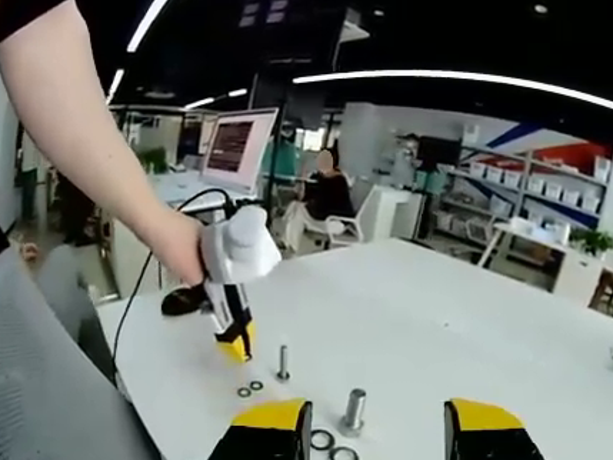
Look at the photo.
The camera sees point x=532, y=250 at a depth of 139.1 inches.
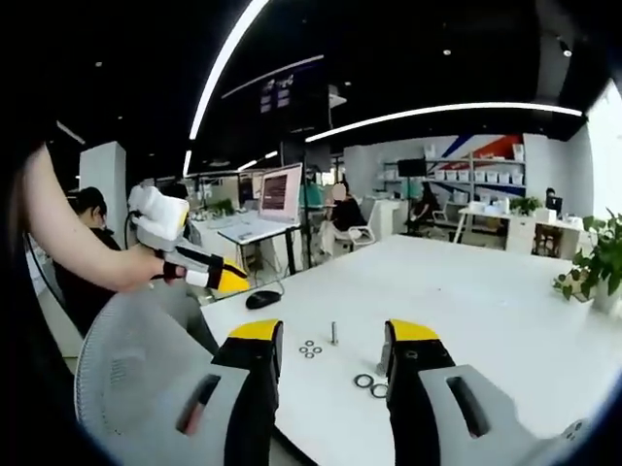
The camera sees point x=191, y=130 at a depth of 137.2 inches.
